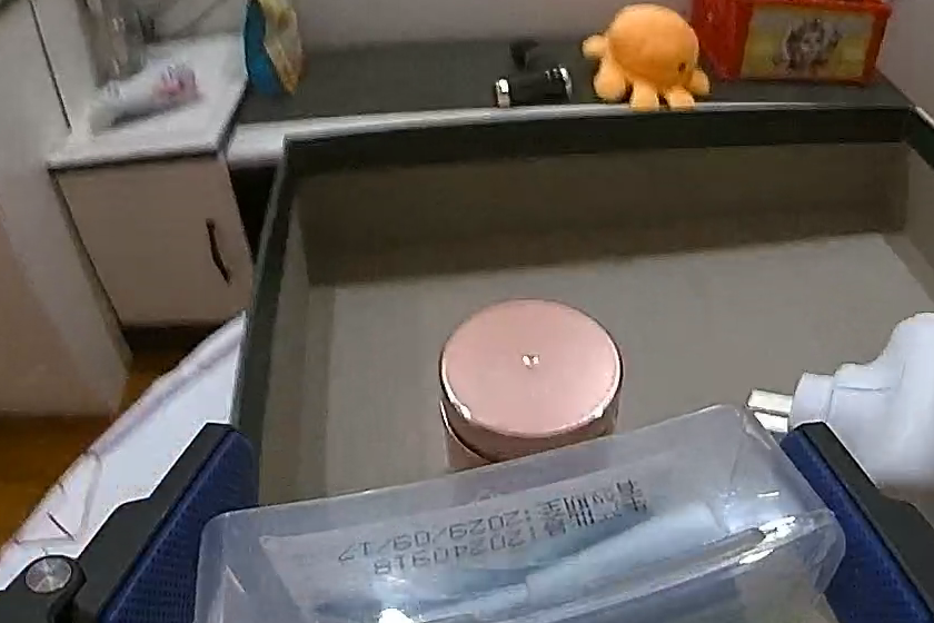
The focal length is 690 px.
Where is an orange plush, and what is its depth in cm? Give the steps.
Pixel: (646, 56)
Opposite edges: (595, 74), (698, 46)
Span in pixels = √((698 - 595)² + (74 - 46)²) = 107 px
True span ≈ 16.8 cm
Depth = focal length · true span / span in pixels = 690 · 16.8 / 107 = 108.3 cm
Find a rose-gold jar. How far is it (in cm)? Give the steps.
Pixel: (528, 372)
Opposite edges: (441, 396), (618, 353)
Span in pixels = √((618 - 441)² + (396 - 353)²) = 182 px
True span ≈ 4.5 cm
Depth = focal length · true span / span in pixels = 690 · 4.5 / 182 = 17.1 cm
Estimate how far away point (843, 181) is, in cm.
29.0
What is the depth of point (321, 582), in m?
0.077
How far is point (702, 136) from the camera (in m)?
0.273
